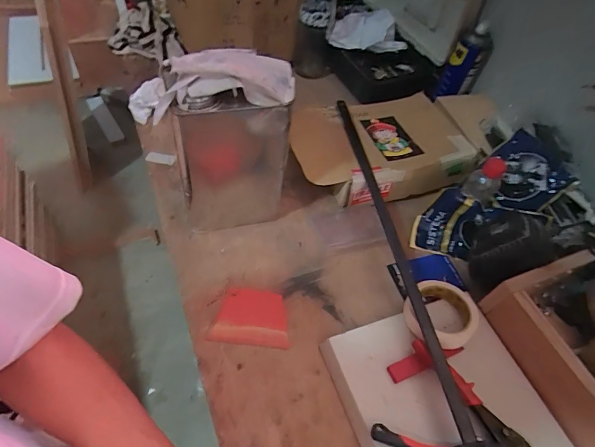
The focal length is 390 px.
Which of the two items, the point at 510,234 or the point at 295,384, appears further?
the point at 510,234

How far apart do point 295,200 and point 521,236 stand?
365mm

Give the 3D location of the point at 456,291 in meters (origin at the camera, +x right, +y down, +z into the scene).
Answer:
(0.234, 0.100, 0.568)

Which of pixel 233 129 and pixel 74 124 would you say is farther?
pixel 74 124

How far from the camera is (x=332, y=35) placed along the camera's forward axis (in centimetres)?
91.3

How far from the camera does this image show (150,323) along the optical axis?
136.2 cm

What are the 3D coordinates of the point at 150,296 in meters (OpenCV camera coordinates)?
(-0.541, 0.268, 1.419)

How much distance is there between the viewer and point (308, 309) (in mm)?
579

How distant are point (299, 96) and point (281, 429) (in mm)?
817

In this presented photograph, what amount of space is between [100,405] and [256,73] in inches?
16.29

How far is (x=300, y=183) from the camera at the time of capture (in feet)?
2.35

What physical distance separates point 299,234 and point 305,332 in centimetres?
17.2

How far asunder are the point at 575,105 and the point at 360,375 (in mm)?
564

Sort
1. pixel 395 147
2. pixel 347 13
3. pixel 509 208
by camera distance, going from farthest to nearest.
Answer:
pixel 347 13, pixel 395 147, pixel 509 208

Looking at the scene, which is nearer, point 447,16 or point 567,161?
point 567,161

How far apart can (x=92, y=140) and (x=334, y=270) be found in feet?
6.05

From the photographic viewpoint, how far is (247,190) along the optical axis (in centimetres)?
69.5

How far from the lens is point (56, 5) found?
3.932 feet

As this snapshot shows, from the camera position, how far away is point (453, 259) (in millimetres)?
654

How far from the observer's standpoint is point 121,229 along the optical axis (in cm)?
164.7

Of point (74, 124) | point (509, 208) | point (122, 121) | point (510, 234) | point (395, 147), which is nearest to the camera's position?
point (510, 234)

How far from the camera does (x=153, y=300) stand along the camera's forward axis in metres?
1.41

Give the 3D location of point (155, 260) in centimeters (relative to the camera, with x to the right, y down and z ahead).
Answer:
(-55.0, 14.3, 149.7)
